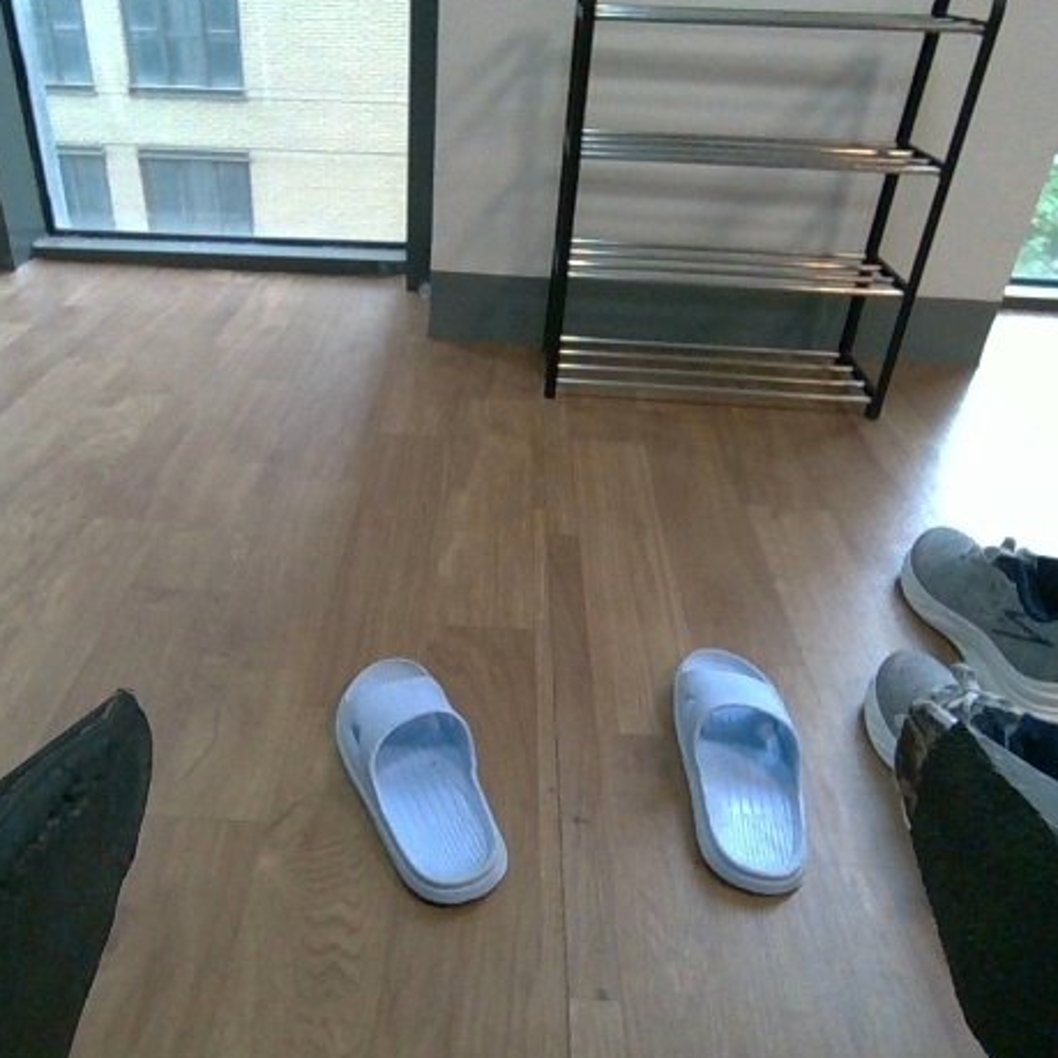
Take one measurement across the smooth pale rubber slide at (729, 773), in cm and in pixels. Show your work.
Actual size ≈ 9.3 cm
Opposite edges: (689, 782), (799, 760)
Size in the image = √((799 - 689)² + (782 - 760)²) = 112 px
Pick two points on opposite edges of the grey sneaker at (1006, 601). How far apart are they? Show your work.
Actual size ≈ 12.0 cm
Opposite edges: (980, 674), (1025, 551)
Size in the image = √((1025 - 980)² + (674 - 551)²) = 131 px
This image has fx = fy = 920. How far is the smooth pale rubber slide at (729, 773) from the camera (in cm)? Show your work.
Distance from the camera = focal length · actual size / size in the image = 920 · 9.3 / 112 = 76.4 cm
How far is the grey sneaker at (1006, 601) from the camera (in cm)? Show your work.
Distance from the camera = focal length · actual size / size in the image = 920 · 12.0 / 131 = 84.3 cm
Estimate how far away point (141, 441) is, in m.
1.238
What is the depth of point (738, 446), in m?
1.248
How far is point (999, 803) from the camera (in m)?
0.083
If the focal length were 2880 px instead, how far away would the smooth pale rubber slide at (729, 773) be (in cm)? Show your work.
Distance from the camera = focal length · actual size / size in the image = 2880 · 9.3 / 112 = 239.1 cm
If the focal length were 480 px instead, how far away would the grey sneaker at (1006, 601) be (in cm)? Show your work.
Distance from the camera = focal length · actual size / size in the image = 480 · 12.0 / 131 = 44.0 cm
